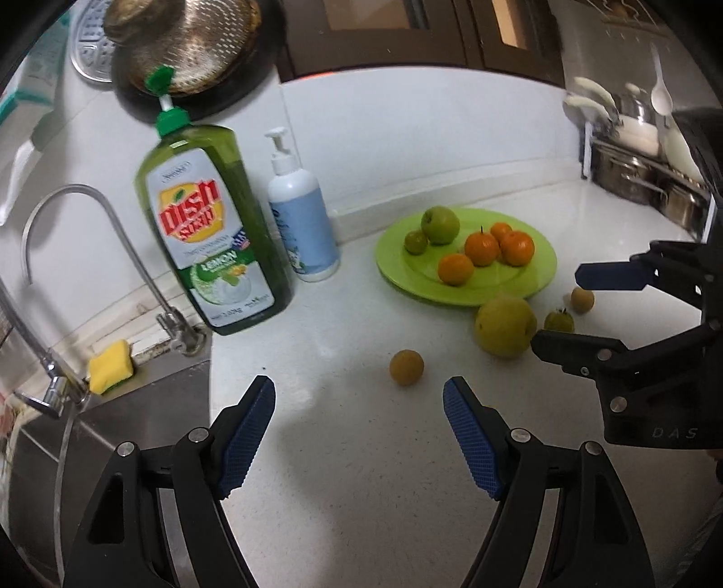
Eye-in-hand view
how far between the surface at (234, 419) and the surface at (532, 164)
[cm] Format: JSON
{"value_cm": 65.9}
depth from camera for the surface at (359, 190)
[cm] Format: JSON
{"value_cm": 38.6}
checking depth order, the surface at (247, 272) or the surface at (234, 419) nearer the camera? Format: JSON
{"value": "surface at (234, 419)"}
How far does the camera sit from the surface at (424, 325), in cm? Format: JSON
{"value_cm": 25.1}
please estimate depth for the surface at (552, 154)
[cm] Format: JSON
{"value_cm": 46.4}
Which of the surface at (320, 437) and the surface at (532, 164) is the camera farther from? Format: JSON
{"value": "surface at (532, 164)"}
